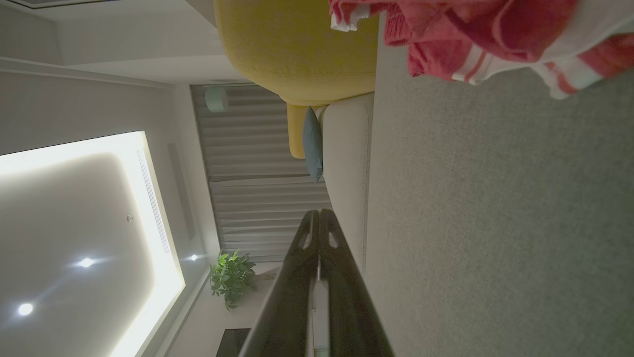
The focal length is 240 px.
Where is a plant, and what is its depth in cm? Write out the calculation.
Pixel: (232, 274)
Opposite edges: (212, 293), (248, 261)
Apparent span = sqrt((248 - 212)**2 + (293 - 261)**2) = 48 px
True span ~ 69.8 cm
Depth = focal length * true span / apparent span = 240 * 69.8 / 48 = 349.0 cm
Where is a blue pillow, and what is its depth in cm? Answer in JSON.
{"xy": [311, 138], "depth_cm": 179.2}
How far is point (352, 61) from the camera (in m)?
0.506
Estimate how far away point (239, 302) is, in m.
3.592
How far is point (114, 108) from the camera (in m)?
2.424
